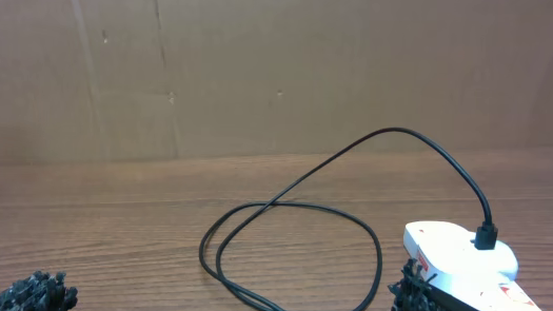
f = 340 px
Query: Please estimate how far the white power strip at pixel (474, 272) lies ahead of the gripper tips along its pointing axis.
Result: Around 139 mm
Query: Lateral offset direction of the white power strip at pixel (474, 272) relative to the TCP: left or right?
Result: Right
